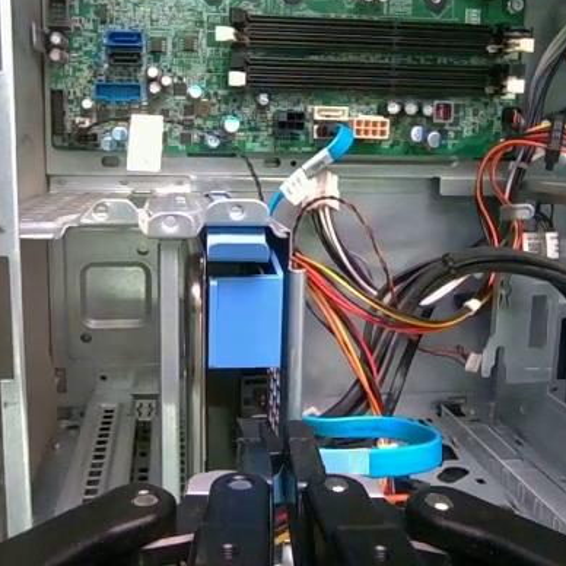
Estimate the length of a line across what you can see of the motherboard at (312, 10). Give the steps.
Physical span ≈ 24.1 cm
Edges: (45, 10), (522, 10)
Span in pixels = 522 - 45 = 477 px
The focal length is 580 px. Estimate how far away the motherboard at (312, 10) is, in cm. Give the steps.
Depth = focal length * physical span / span in pixels = 580 * 24.1 / 477 = 29.3 cm
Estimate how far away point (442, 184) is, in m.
0.313
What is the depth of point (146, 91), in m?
0.283
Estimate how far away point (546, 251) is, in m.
0.278
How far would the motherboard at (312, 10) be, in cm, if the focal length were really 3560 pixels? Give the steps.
Depth = focal length * physical span / span in pixels = 3560 * 24.1 / 477 = 179.9 cm
